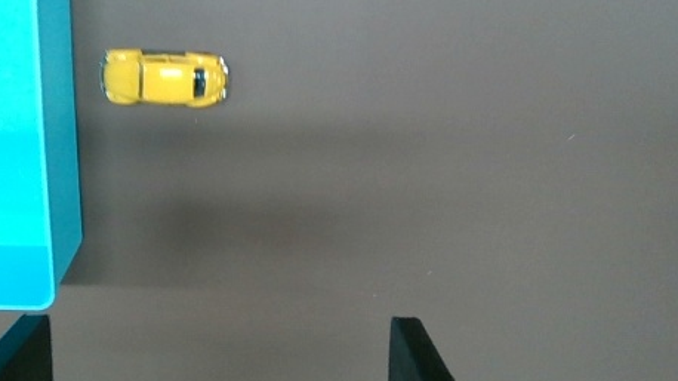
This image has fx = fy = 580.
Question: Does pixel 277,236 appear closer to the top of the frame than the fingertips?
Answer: yes

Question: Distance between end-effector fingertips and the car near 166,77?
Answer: 13.1 inches

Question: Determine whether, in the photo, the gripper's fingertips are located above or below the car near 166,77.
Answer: below

